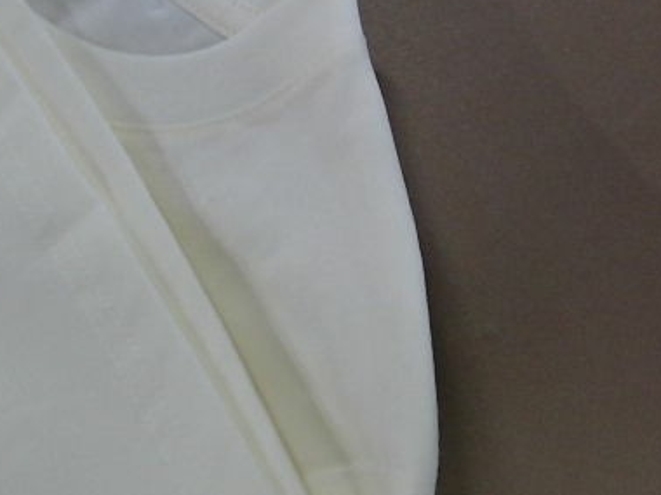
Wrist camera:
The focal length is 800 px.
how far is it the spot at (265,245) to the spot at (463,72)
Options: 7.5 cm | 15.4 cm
7.5 cm
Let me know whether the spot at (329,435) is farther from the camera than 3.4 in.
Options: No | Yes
Yes
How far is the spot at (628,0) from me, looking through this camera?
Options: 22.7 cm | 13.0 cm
22.7 cm
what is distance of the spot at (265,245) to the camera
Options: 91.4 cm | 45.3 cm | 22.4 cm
22.4 cm
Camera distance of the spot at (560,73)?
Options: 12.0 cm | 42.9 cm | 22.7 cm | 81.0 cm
22.7 cm
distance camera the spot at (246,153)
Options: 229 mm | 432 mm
229 mm
